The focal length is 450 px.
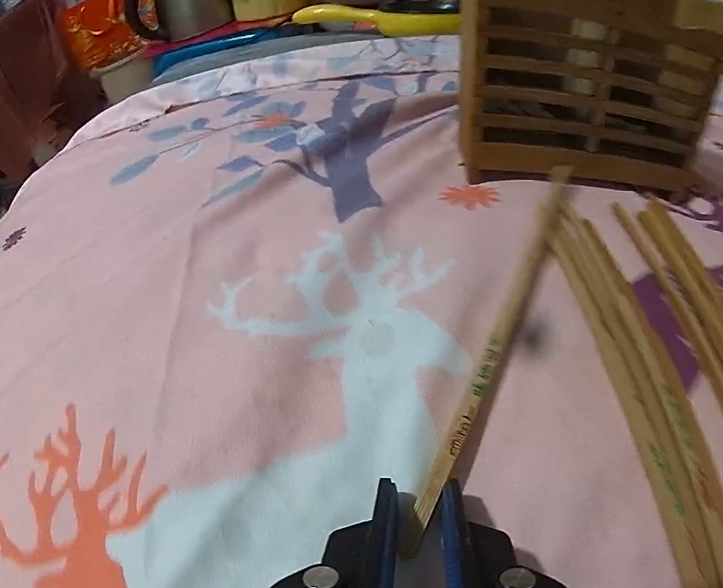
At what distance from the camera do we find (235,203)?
0.237 m

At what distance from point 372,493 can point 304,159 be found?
201 mm

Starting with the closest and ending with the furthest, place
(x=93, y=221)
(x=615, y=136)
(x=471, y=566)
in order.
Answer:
(x=471, y=566) < (x=615, y=136) < (x=93, y=221)

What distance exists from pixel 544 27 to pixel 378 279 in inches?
5.94

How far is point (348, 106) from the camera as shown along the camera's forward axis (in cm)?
33.2

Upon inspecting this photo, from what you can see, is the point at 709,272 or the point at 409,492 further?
the point at 709,272

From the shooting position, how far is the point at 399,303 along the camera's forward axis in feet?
0.572

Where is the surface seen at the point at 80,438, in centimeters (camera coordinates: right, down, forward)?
(-11.2, 4.9, 14.4)

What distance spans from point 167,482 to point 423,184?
188mm

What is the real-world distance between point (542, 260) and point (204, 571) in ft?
0.589

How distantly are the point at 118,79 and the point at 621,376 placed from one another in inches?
78.36

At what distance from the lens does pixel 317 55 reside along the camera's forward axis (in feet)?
1.425

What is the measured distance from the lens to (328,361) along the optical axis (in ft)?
0.517

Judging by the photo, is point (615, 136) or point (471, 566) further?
point (615, 136)

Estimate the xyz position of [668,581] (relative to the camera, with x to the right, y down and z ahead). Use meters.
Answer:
(0.091, 0.082, 0.088)

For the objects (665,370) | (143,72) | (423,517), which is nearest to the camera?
(423,517)

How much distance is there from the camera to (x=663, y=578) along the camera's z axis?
0.089m

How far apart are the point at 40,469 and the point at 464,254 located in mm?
201

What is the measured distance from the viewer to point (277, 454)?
13.3 centimetres

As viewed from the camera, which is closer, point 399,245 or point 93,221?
point 399,245

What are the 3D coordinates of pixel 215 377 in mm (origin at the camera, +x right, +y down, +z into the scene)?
(-55, 29, 158)

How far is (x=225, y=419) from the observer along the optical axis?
144mm

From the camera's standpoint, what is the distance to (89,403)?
0.155m
